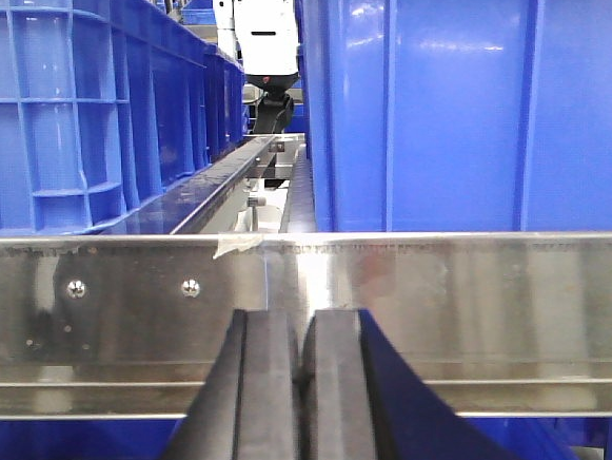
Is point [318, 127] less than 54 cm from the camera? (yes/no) yes
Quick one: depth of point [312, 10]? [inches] about 10.1 in
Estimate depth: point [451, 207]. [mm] about 271 mm
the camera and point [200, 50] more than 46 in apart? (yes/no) no
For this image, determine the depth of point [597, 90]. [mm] about 251 mm
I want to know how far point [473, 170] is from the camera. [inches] about 10.4 in
